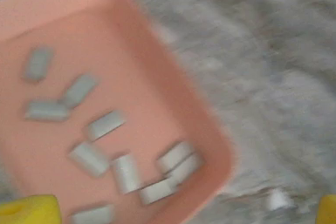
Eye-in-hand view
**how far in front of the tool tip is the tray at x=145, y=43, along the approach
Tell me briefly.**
Roughly 18.4 cm ahead of the tips.

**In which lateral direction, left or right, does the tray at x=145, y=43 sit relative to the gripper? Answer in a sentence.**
For the tray at x=145, y=43, it's left.

